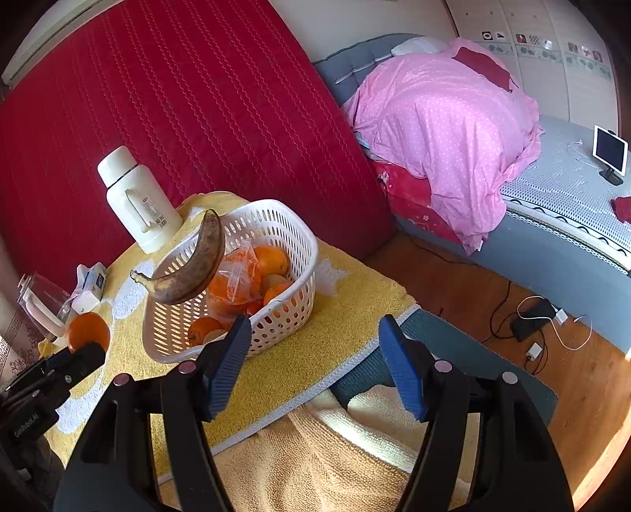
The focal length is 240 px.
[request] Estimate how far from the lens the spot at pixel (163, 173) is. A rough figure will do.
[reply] about 77 centimeters
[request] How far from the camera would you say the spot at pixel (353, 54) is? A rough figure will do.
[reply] about 113 centimeters
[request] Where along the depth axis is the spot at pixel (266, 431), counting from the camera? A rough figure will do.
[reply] about 14 centimeters
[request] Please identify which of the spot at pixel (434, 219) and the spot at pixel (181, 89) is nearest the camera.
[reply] the spot at pixel (181, 89)
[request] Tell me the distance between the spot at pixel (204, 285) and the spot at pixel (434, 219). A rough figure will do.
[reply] about 102 centimeters
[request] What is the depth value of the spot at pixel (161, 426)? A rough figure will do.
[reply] about 16 centimeters
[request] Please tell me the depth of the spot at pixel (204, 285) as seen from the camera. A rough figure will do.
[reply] about 21 centimeters
